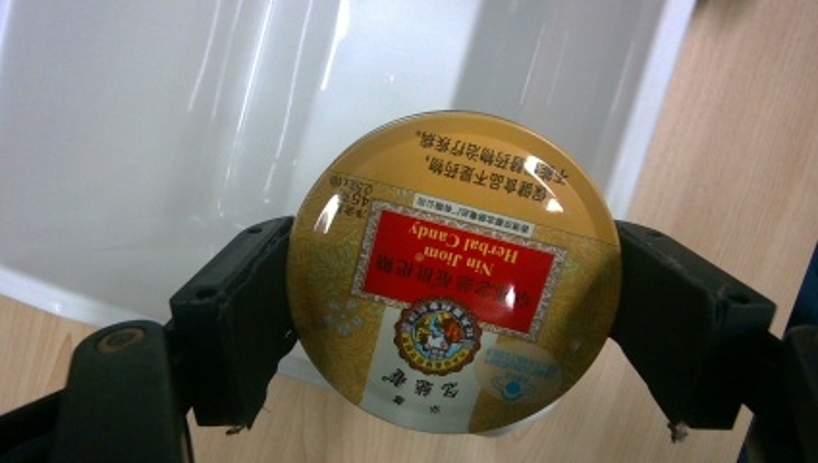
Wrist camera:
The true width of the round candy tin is 2.6 in.
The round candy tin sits 3.1 in from the camera.
